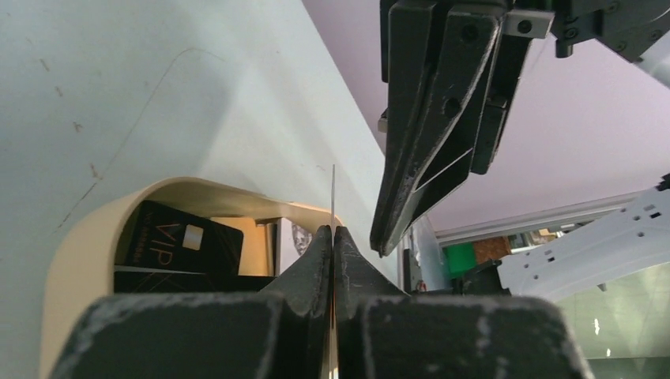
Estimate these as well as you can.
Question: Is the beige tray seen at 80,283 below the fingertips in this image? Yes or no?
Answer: Yes.

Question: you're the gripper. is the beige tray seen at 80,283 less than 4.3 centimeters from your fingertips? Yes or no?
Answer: No.

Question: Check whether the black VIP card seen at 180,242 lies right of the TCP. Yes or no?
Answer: No.

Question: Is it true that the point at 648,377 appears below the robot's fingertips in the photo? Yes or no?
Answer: Yes.

